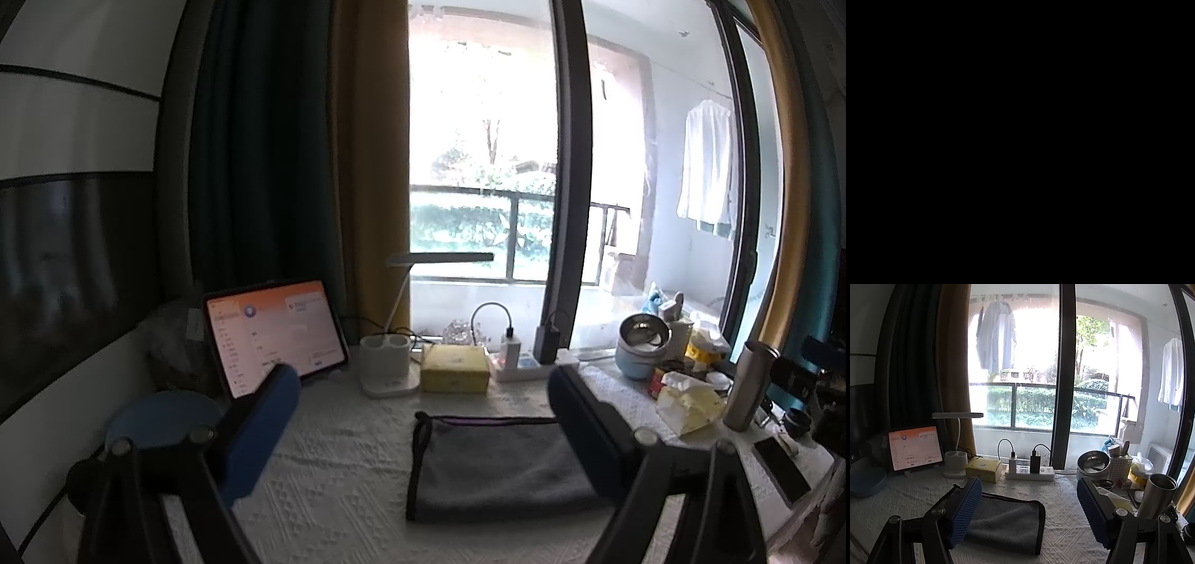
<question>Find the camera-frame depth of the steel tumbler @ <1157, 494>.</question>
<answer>The steel tumbler @ <1157, 494> sits about 25.4 centimeters away.</answer>
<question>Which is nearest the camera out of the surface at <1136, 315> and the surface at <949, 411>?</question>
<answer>The surface at <949, 411>, it seems.</answer>
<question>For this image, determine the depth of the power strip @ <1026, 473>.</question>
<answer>It's about 59.9 centimeters away.</answer>
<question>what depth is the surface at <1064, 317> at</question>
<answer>Looks like 62.4 centimeters.</answer>
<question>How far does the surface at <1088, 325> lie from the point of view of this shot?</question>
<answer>About 162.1 centimeters.</answer>
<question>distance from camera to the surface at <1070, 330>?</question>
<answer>The depth is 63.6 centimeters.</answer>
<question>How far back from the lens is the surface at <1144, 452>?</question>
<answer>It's 190.3 centimeters away.</answer>
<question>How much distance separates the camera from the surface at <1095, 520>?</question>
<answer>About 7.5 centimeters.</answer>
